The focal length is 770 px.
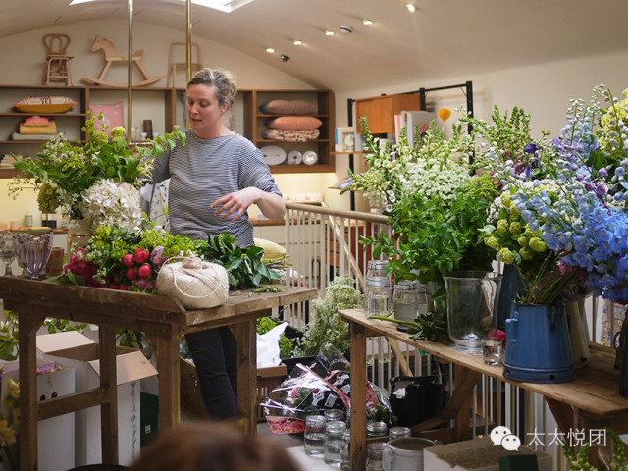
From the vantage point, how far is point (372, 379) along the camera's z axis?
3895mm

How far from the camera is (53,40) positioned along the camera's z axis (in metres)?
7.86

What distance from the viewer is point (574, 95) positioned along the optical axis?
17.0 ft

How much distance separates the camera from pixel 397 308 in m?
2.48

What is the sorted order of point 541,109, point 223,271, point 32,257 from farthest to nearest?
point 541,109 > point 32,257 > point 223,271

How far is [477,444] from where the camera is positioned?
2328 mm

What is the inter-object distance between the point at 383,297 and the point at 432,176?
50cm

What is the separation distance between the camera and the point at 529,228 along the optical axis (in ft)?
5.98

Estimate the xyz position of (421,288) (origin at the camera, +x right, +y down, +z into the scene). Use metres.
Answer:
(0.34, 0.17, 2.45)

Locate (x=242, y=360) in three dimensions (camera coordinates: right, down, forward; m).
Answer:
(-0.23, 0.41, 2.54)

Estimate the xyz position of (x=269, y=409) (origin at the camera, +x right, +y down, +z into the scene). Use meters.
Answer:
(-0.19, 0.76, 3.35)

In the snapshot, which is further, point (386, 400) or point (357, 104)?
point (357, 104)

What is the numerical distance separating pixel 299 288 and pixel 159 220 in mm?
1510

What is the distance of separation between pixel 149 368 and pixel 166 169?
2.49 ft

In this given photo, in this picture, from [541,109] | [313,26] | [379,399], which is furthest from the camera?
[313,26]

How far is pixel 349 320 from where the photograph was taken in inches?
105

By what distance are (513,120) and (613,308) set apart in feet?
2.43

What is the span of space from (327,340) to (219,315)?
1.86 metres

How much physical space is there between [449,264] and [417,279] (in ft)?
0.73

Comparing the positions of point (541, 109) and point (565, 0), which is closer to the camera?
point (565, 0)

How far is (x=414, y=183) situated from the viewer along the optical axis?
2.35m

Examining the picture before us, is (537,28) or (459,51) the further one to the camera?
(459,51)

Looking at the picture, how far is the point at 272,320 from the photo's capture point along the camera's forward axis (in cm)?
443
